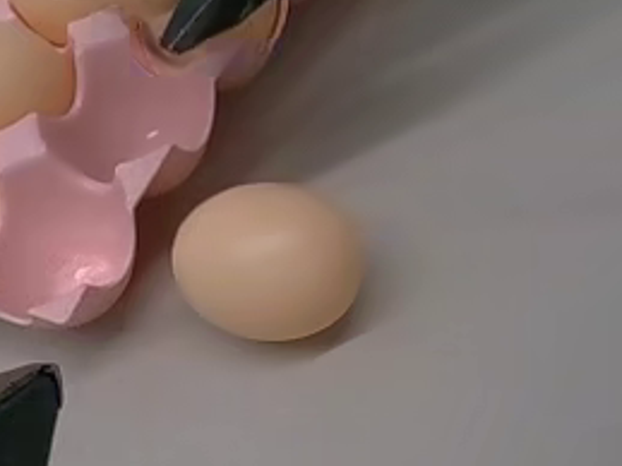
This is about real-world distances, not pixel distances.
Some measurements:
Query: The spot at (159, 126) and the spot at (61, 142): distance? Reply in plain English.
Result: Around 3.0 centimeters, point to point.
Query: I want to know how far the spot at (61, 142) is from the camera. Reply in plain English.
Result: Roughly 26.9 centimeters from the viewpoint.
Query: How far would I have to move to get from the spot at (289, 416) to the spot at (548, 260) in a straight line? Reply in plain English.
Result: It's about 7.5 centimeters.
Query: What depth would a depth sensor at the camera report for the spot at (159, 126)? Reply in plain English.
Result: The camera is 28.3 centimeters from the spot at (159, 126).
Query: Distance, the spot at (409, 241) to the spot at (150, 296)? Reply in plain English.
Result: They're about 7.2 centimeters apart.
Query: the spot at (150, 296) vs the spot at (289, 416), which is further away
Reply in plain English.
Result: The spot at (150, 296), I'd say.
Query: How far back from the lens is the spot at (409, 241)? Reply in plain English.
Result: Estimated at 25.0 centimeters.
